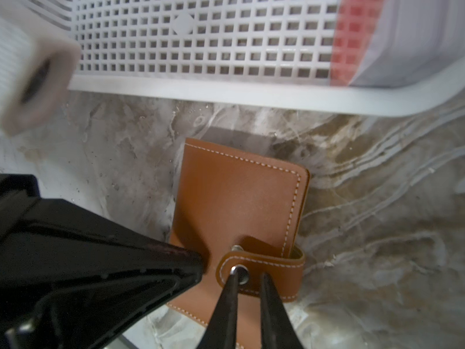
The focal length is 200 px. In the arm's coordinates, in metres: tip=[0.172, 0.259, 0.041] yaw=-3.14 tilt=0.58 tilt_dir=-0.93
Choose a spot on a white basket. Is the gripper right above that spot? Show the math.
White basket: pixel (252, 56)
Going straight down, the gripper lands at: (248, 283)
Offset right in the picture ≈ -0.005 m (measured parallel to the ground, though from here the point appears right of the landing spot)
Offset up in the picture ≈ 0.115 m
Picture right, in the arm's axes = (cos(yaw), sin(yaw)) = (cos(-3.14), sin(-3.14)) = (-1.000, -0.002)
Picture up, in the arm's axes = (-sin(yaw), cos(yaw)) = (0.002, -1.000)
Move = offset right * picture right + offset up * picture up = -0.005 * (-1.000, -0.002) + 0.115 * (0.002, -1.000) = (0.005, -0.115) m
Target = tip + move = (0.172, 0.259) + (0.005, -0.115) = (0.177, 0.144) m
Distance to move = sqrt(0.005^2 + (-0.115)^2) = 0.115 m
Lined up (within 0.02 m)? 0.115 >= 0.02, so no
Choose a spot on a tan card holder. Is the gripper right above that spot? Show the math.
Tan card holder: pixel (240, 198)
Going straight down, the gripper lands at: (248, 283)
Offset right in the picture ≈ -0.006 m
Offset up in the picture ≈ 0.038 m
Picture right, in the arm's axes = (cos(yaw), sin(yaw)) = (cos(-3.14), sin(-3.14)) = (-1.000, -0.002)
Picture up, in the arm's axes = (-sin(yaw), cos(yaw)) = (0.002, -1.000)
Move = offset right * picture right + offset up * picture up = -0.006 * (-1.000, -0.002) + 0.038 * (0.002, -1.000) = (0.006, -0.038) m
Target = tip + move = (0.172, 0.259) + (0.006, -0.038) = (0.178, 0.221) m
Distance to move = sqrt(0.006^2 + (-0.038)^2) = 0.038 m
Lined up (within 0.02 m)? 0.038 >= 0.02, so no
